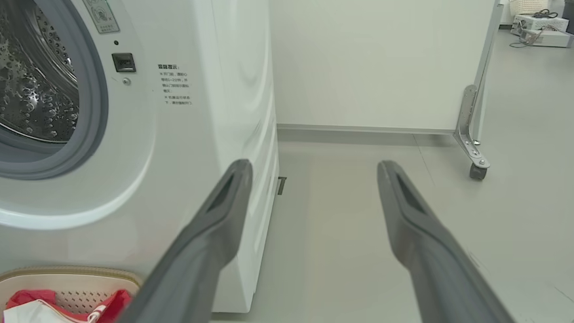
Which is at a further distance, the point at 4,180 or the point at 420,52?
the point at 420,52

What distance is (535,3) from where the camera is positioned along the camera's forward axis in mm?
2479

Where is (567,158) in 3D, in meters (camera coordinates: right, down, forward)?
(0.896, -0.008, 0.983)

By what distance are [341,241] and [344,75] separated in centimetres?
48.6

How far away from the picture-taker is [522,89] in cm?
147.7

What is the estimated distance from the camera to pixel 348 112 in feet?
3.35

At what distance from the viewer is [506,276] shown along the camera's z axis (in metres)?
0.65

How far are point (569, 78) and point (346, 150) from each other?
1.46 metres

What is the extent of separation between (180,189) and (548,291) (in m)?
0.70

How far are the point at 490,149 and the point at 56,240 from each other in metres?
1.17

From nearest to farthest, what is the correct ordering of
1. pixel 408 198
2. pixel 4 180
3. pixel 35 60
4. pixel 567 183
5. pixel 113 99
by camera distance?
1. pixel 408 198
2. pixel 113 99
3. pixel 4 180
4. pixel 35 60
5. pixel 567 183

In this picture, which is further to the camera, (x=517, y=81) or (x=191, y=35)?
(x=517, y=81)

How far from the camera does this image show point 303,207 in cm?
84.1

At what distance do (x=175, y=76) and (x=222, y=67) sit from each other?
0.06m

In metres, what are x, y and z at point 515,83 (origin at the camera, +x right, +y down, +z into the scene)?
(1.143, -0.389, 1.540)

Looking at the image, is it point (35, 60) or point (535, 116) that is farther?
point (535, 116)

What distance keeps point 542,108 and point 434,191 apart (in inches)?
33.38

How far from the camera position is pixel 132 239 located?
1.563ft

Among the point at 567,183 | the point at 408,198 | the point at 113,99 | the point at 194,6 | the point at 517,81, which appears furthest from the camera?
the point at 517,81

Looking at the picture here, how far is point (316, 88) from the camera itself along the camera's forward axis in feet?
3.23

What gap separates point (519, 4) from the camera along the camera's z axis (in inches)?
98.49

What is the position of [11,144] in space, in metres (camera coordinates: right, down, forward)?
(-0.419, -0.026, 0.496)

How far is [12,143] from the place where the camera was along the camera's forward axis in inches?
19.56
